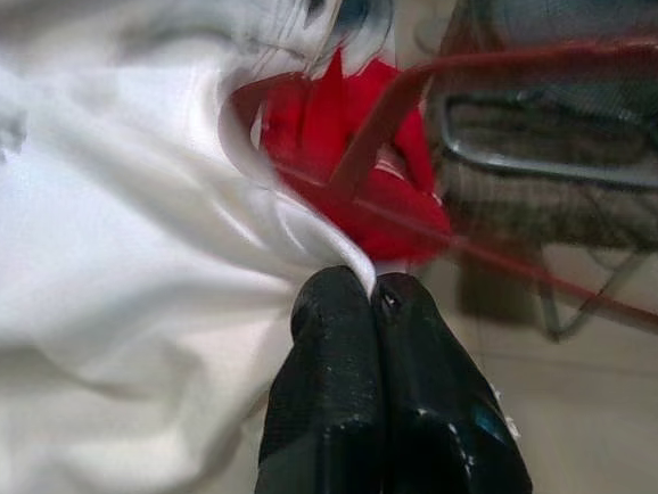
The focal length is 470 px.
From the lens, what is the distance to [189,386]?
0.341 ft

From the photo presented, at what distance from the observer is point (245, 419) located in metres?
0.10

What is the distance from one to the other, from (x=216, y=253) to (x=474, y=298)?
3.191 ft

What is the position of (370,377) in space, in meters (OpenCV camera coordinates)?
(0.006, 0.018, 0.065)

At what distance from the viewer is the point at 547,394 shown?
895 mm

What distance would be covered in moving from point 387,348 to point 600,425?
1.00 meters

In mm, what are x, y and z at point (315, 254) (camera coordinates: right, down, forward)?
(-3, 2, 98)

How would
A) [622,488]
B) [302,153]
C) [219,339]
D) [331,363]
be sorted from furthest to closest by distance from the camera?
1. [622,488]
2. [302,153]
3. [219,339]
4. [331,363]

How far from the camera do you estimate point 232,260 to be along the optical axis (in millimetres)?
111

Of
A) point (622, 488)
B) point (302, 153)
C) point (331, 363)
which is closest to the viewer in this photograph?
point (331, 363)

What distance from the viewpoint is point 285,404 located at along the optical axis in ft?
0.21

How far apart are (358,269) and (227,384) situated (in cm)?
3.9

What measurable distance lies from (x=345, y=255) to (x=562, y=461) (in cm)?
93.6

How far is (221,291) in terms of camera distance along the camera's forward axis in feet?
0.36

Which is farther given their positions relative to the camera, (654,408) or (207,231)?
(654,408)

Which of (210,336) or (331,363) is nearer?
(331,363)

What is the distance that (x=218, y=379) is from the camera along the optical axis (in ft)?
0.33

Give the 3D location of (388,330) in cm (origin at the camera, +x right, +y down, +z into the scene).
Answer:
(1.0, 1.4, 7.4)

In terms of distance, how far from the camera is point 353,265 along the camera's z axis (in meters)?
0.09

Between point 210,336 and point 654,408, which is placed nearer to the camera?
point 210,336

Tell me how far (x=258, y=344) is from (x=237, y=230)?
0.03m

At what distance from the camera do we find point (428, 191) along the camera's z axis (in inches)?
11.93

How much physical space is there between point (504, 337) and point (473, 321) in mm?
71
